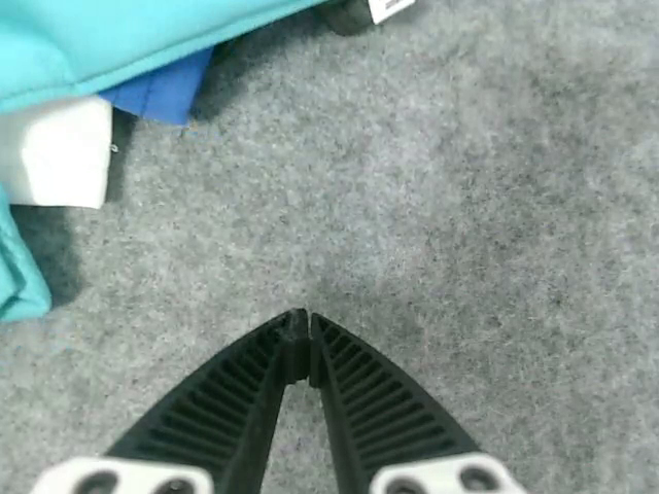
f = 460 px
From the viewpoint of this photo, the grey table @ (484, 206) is 14.2 cm away.
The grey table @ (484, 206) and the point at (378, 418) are 7.9 cm apart.
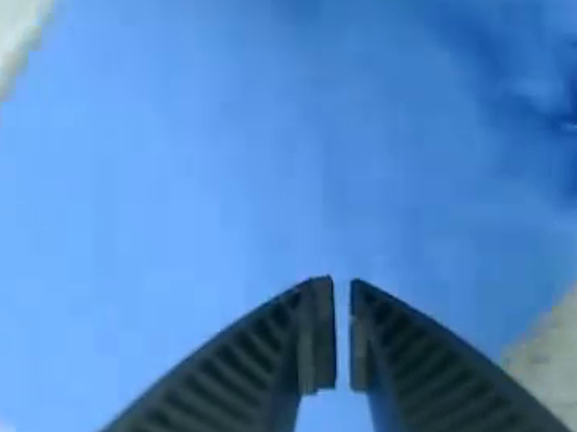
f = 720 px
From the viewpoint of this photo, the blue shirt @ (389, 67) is 18.3 cm away.
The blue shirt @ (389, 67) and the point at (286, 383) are 9.7 cm apart.
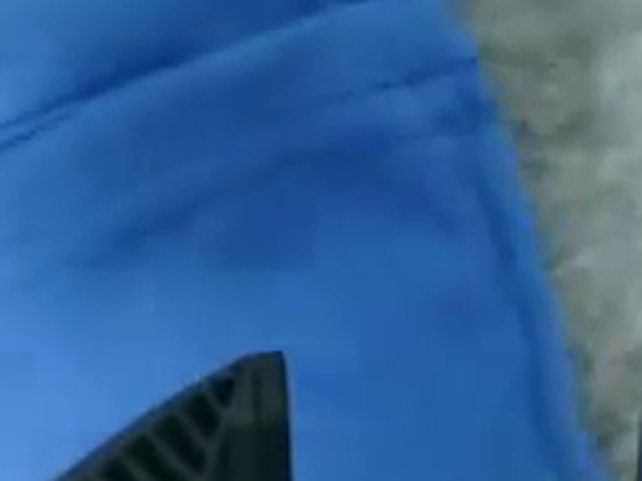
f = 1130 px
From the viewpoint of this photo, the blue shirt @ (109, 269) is 16.1 cm away.
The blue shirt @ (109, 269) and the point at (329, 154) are 3.5 cm apart.
